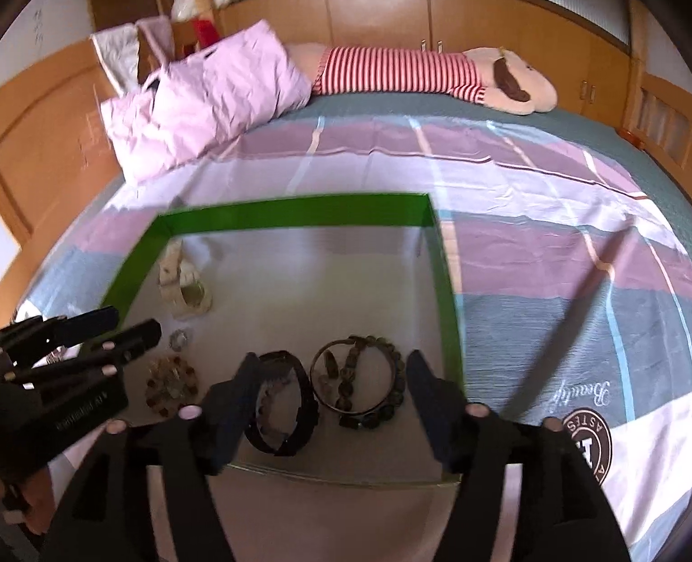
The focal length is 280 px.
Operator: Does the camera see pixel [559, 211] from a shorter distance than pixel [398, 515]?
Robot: no
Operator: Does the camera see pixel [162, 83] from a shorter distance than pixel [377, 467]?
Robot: no
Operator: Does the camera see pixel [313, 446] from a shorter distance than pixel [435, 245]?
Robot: yes
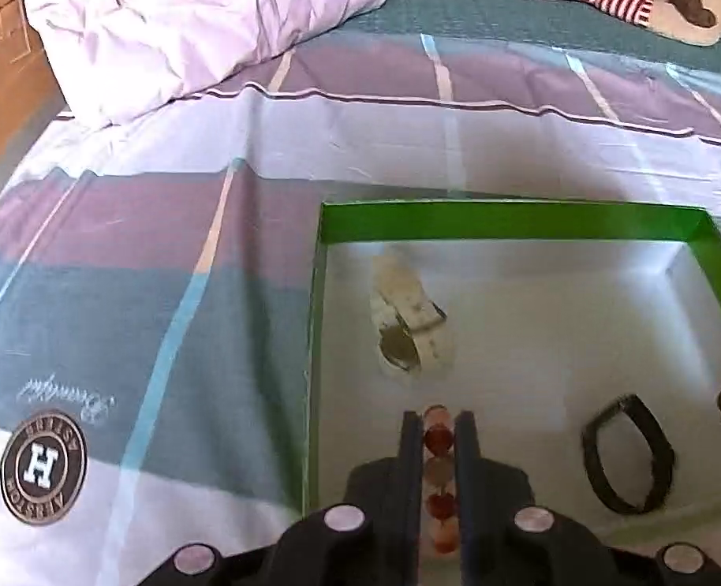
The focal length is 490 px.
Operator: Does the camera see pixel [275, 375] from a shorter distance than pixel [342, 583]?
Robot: no
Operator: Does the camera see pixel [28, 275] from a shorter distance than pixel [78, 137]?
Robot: yes
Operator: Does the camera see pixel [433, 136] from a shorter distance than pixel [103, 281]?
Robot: no
